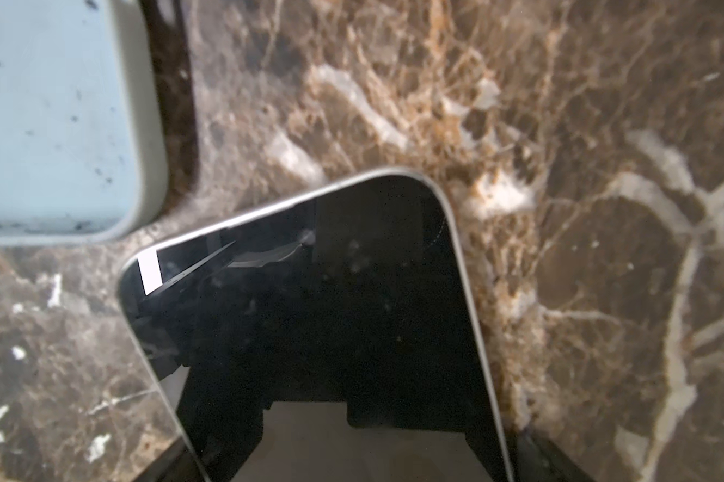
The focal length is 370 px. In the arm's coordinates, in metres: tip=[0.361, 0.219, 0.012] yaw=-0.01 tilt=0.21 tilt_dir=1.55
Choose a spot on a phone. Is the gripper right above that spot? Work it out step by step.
Phone: at (301, 316)
Spot straight below the gripper: (356, 452)
Error right in the image ≈ -0.013 m
Error up in the image ≈ 0.036 m
Image right, in the arm's axes = (cos(yaw), sin(yaw)) = (cos(-0.01), sin(-0.01)) = (1.000, -0.010)
Image up, in the arm's axes = (-sin(yaw), cos(yaw)) = (0.010, 1.000)
Move = error right × image right + error up × image up = -0.013 × (1.000, -0.010) + 0.036 × (0.010, 1.000) = (-0.013, 0.036) m
Goal = tip + move = (0.361, 0.219) + (-0.013, 0.036) = (0.348, 0.255) m
Length of the move = √((-0.013)² + 0.036²) = 0.038 m
Lined up (within 0.02 m)? 0.038 ≥ 0.02, so no
